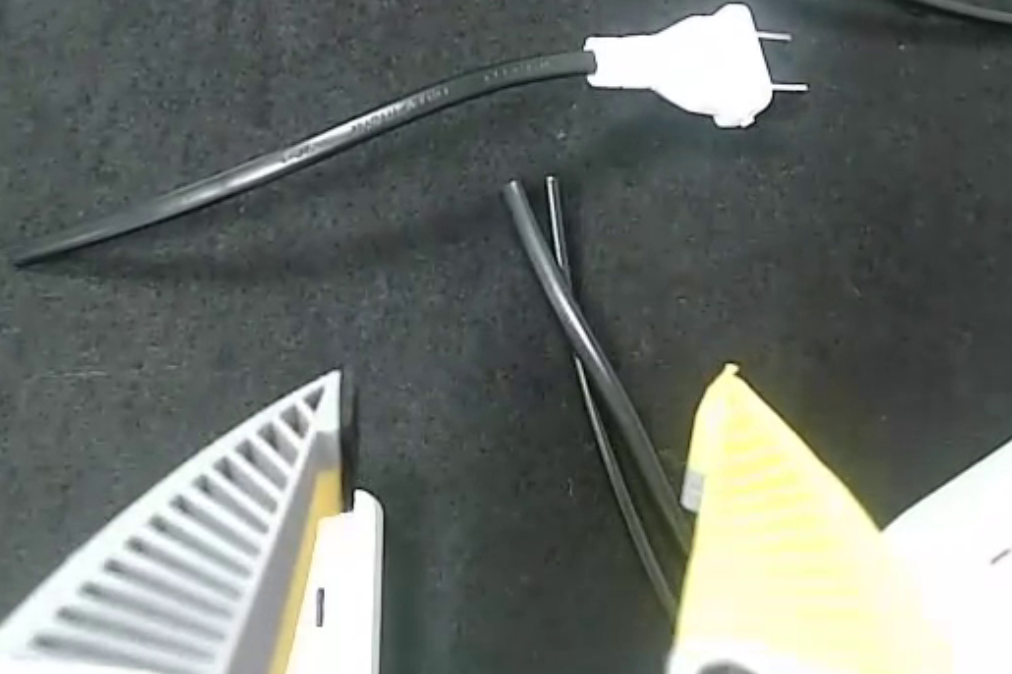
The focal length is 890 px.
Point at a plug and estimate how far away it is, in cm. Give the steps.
Position in the image: (704, 65)
Edges: (682, 19), (705, 115)
Size in pixels = √((705 − 682)² + (115 − 19)²) = 99 px
Actual size ≈ 2.0 cm
Depth = focal length × actual size ÷ size in pixels = 890 × 2.0 ÷ 99 = 18.0 cm
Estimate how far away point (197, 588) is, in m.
0.09
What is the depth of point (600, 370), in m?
0.18
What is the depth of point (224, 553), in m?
0.09
